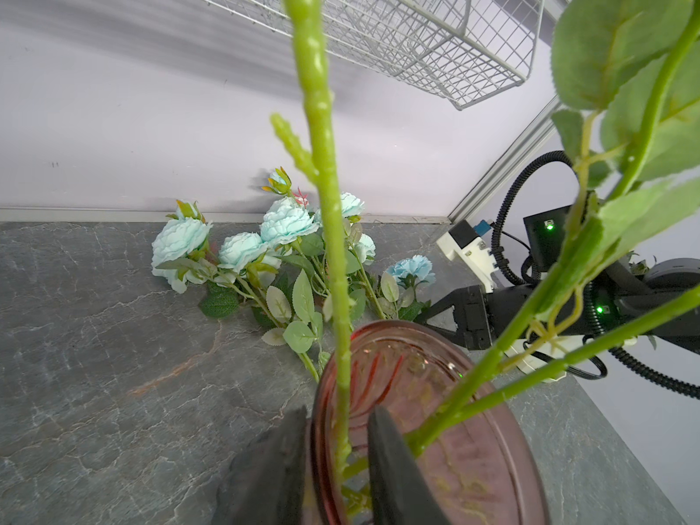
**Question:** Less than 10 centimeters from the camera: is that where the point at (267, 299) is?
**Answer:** Nope

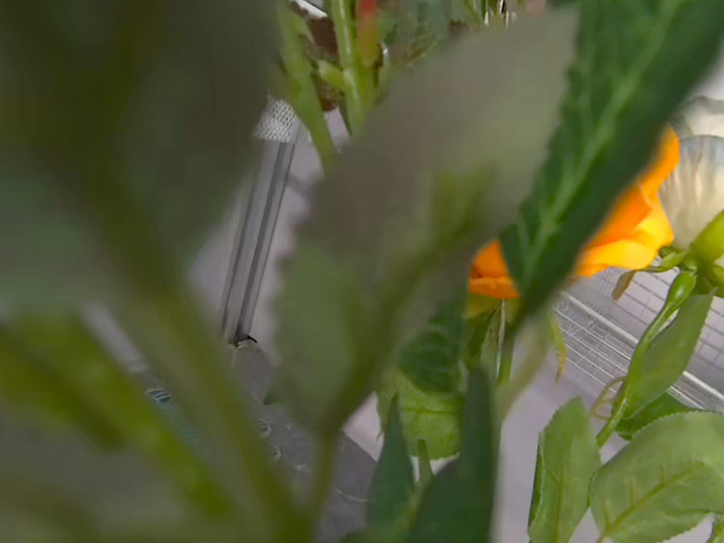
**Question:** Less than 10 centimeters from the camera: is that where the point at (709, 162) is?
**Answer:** Nope

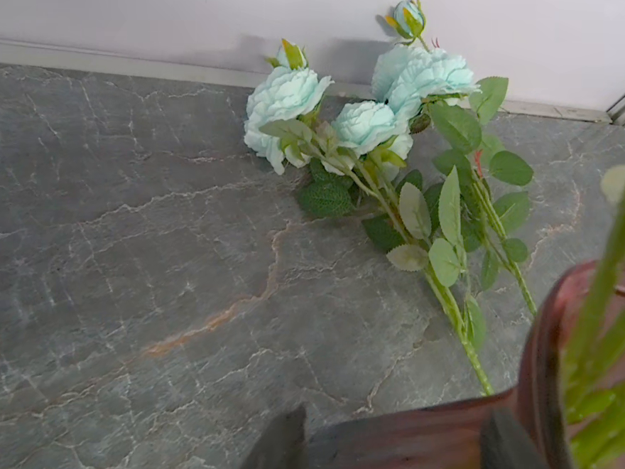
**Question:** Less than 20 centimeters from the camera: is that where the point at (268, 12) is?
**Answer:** Nope

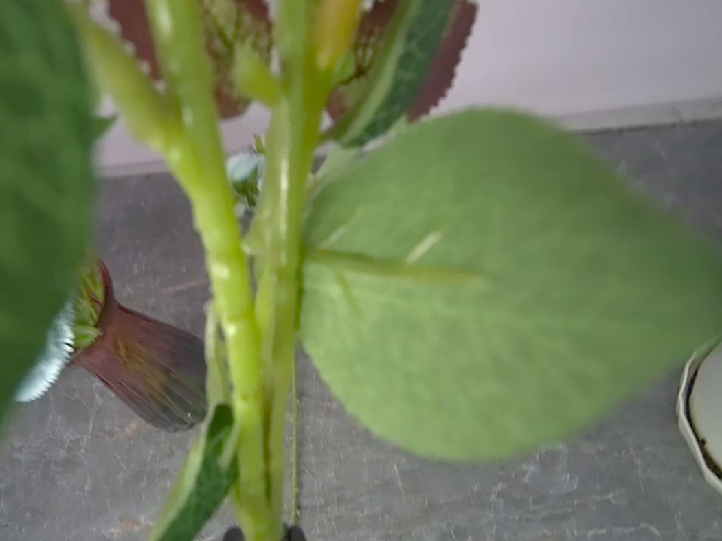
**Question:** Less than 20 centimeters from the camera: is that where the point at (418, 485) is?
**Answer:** Nope

